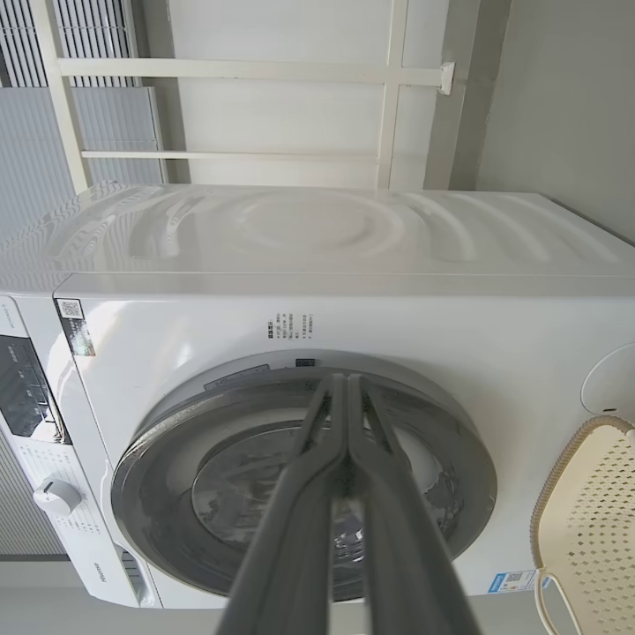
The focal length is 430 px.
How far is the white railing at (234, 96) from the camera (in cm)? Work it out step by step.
True size: about 76.6 cm
Endpoints: (51, 96), (398, 96)
Apparent size = 398 - 51 = 347 px
Depth = focal length * true size / apparent size = 430 * 76.6 / 347 = 94.9 cm
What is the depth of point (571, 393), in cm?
48.5
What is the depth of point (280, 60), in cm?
101.8
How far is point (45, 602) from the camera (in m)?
1.72
